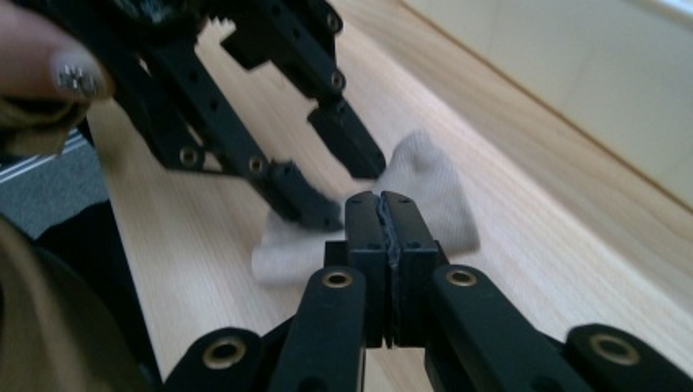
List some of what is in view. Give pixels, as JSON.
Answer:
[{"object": "sock", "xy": [433, 188]}]

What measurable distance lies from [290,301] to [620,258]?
0.15 meters

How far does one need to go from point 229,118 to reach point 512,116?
16.3 centimetres

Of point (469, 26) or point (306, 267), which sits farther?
point (469, 26)

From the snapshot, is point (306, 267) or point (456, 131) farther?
point (456, 131)

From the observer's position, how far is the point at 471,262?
0.17 meters

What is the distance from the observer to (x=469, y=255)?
0.544ft

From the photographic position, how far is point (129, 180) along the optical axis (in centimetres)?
21.3

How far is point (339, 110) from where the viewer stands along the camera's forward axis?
0.492 feet

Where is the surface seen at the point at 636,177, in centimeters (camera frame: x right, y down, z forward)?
(14.6, -0.9, 17.7)

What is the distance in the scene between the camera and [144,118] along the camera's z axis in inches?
4.16

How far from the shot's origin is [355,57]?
248 mm

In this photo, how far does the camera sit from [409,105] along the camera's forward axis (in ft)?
0.72

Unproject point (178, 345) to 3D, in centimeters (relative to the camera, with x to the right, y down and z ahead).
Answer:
(-7.5, 6.8, 15.9)

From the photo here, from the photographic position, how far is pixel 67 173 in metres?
1.10

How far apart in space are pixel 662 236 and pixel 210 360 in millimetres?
198

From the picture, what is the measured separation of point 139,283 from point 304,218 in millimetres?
106
